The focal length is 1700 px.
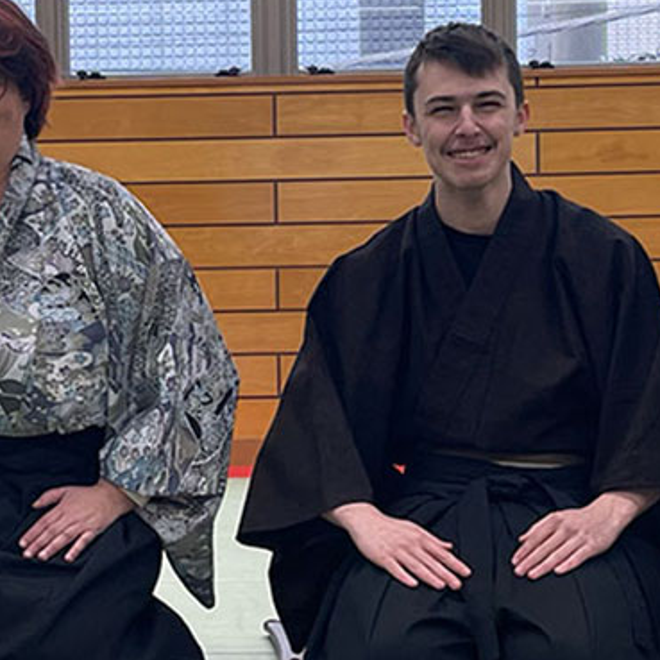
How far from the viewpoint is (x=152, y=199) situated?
6945 mm

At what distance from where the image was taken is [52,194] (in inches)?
120

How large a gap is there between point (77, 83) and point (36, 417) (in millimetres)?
4301

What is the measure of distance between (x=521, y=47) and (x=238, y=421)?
196cm

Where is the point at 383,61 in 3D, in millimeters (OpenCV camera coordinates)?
(224, -1126, 7144)

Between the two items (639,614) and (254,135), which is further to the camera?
(254,135)

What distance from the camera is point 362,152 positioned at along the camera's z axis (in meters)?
6.94

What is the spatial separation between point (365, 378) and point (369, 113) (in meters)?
4.09

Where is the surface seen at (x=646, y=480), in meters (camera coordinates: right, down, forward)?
(0.51, 0.24, 2.82)

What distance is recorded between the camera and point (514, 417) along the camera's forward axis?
2898 millimetres

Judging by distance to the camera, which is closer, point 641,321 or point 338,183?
point 641,321

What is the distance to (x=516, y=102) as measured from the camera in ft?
9.50

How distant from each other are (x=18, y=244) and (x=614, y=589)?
3.84 feet

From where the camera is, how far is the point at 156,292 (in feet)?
9.98

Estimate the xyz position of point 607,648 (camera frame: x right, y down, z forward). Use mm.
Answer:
(431, 496, 2705)

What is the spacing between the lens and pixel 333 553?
9.68 ft

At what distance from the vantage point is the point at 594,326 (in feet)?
9.52

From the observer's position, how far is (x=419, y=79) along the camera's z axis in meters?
2.88

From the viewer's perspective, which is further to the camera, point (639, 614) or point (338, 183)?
point (338, 183)

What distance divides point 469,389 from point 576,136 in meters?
4.20

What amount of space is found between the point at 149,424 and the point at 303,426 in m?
0.27
